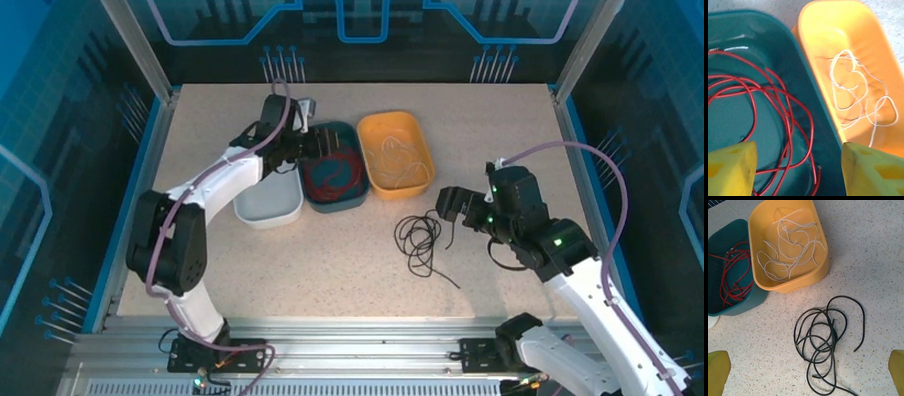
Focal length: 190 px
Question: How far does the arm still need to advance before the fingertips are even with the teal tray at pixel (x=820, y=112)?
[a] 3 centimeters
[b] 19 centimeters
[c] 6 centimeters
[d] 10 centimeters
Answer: d

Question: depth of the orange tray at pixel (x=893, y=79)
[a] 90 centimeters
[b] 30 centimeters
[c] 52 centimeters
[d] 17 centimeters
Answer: b

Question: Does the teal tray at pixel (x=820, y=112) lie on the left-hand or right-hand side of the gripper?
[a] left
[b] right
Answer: b

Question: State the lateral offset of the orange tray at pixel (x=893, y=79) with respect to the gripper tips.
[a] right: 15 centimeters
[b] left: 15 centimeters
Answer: a

